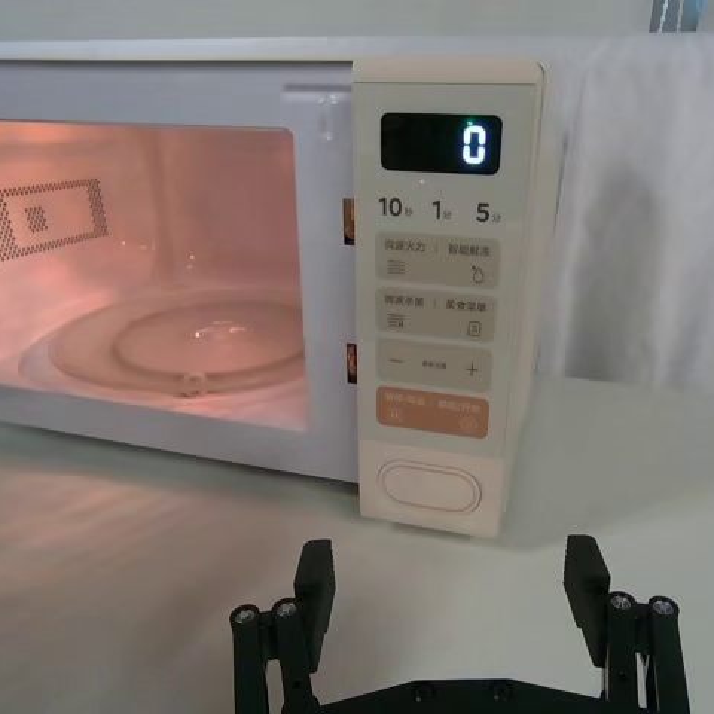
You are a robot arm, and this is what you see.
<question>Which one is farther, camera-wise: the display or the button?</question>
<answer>button</answer>
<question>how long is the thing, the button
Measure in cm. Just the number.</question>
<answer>6</answer>
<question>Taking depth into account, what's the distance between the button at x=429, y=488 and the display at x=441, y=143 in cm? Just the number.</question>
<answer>18</answer>
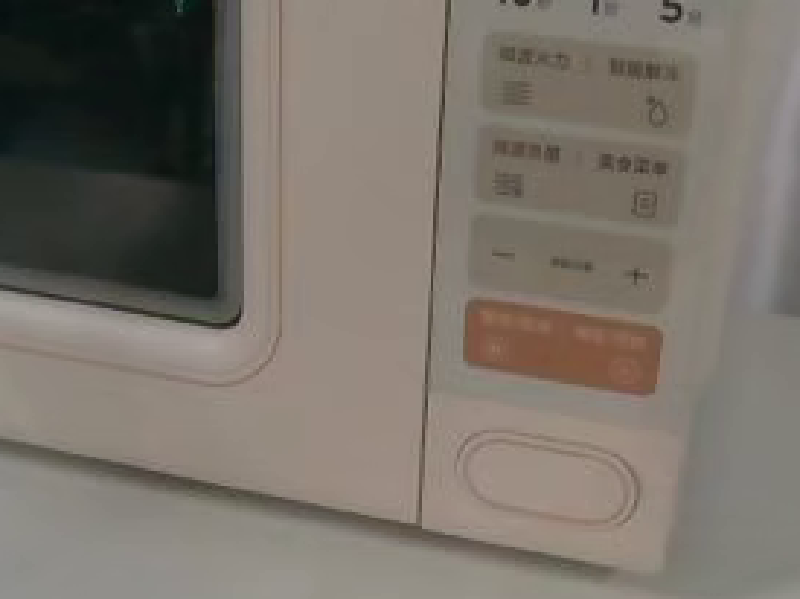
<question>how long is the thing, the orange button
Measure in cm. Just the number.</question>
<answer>6</answer>
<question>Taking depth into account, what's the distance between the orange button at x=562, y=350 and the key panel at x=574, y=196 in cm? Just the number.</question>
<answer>5</answer>
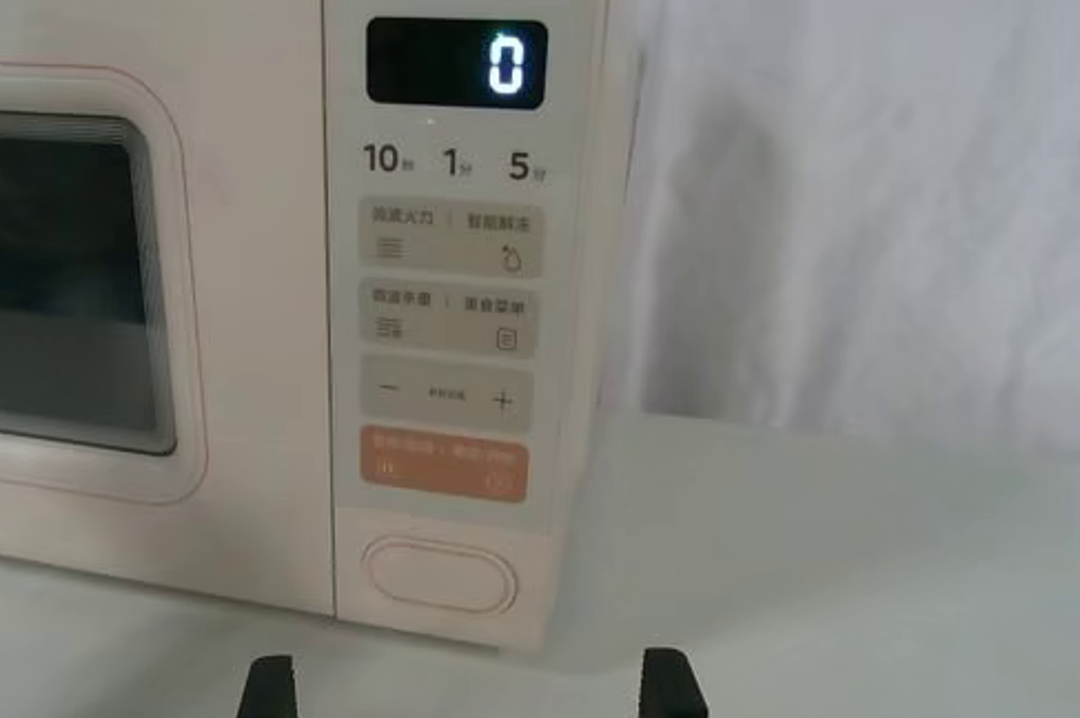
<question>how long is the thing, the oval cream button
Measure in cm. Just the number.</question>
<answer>6</answer>
